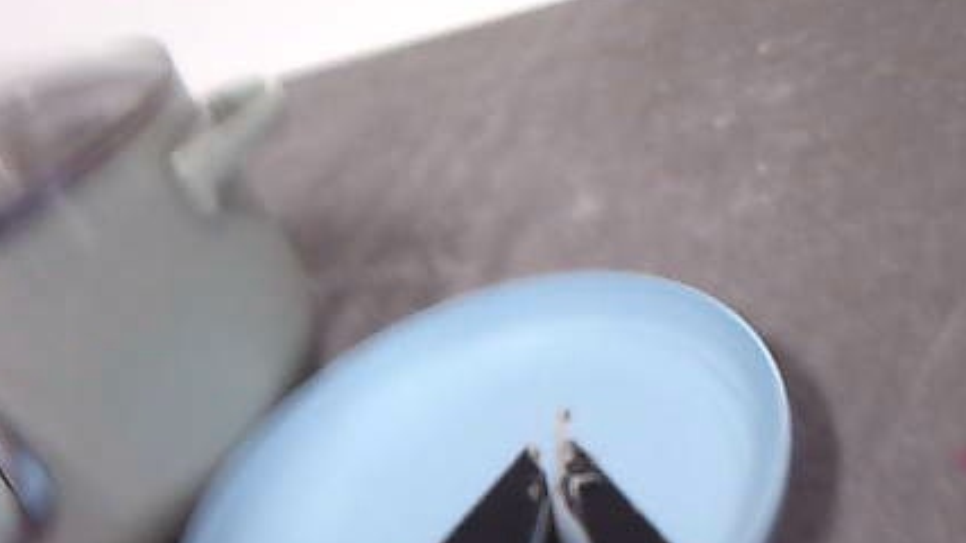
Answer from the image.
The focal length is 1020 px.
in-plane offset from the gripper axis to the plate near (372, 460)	left 6.6 cm / down 12.6 cm
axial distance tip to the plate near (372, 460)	20.8 cm
